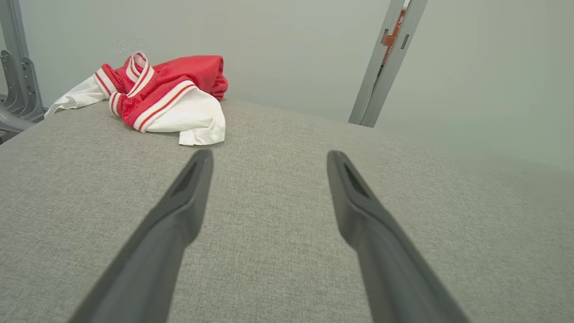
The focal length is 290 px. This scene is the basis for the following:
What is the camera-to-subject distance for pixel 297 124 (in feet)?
1.461

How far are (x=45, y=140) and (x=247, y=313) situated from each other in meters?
0.295

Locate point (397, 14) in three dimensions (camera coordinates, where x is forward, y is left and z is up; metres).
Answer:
(0.671, -0.260, 0.347)

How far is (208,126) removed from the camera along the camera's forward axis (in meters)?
0.335

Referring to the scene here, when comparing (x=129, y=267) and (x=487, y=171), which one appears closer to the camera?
(x=129, y=267)

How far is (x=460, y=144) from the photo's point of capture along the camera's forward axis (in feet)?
2.760

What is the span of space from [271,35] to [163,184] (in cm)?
55.5

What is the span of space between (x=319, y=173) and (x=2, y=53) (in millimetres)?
986

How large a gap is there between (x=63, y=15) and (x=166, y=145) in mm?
694

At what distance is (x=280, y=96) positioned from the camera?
786 millimetres

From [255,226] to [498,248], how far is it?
24.1 cm

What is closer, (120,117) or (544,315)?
(544,315)

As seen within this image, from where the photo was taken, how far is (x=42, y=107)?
831 millimetres

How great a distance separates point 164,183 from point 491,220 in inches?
13.97

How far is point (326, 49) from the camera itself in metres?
0.715

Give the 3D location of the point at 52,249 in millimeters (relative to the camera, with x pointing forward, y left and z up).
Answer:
(196, 173, -66)

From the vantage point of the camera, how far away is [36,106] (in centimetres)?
82.3

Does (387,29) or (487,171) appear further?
(387,29)

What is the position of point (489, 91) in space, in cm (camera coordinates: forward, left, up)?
(75.8, -51.7, 18.1)

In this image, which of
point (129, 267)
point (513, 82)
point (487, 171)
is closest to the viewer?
point (129, 267)

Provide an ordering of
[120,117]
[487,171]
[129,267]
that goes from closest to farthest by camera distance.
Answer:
[129,267] < [120,117] < [487,171]

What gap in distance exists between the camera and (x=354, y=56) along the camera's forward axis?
72.5 cm

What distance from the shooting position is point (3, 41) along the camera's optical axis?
69.2 centimetres
